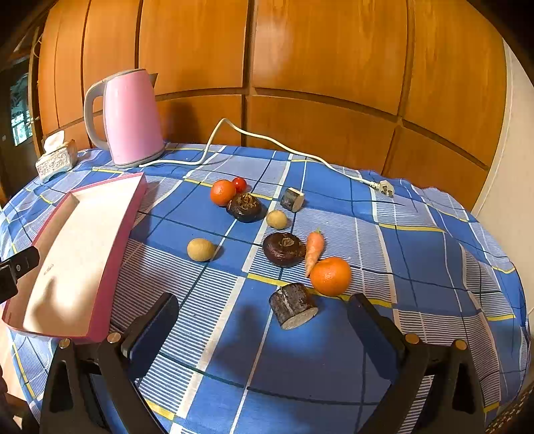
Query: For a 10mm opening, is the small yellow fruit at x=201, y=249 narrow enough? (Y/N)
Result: N.
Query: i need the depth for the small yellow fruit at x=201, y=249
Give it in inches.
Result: 8.1in.
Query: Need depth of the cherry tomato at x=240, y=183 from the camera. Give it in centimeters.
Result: 31.7cm.
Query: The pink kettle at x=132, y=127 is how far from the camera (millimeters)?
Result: 345mm.
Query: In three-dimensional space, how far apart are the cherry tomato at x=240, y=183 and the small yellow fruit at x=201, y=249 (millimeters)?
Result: 149mm.
